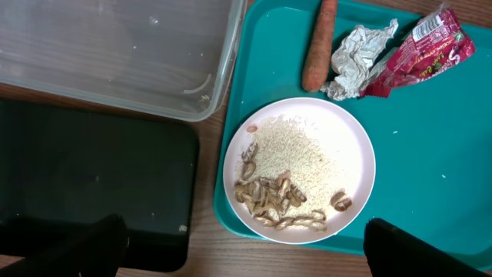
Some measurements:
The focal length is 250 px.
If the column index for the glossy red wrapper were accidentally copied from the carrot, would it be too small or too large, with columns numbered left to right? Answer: Too small.
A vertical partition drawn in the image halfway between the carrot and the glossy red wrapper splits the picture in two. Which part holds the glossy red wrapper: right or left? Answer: Right.
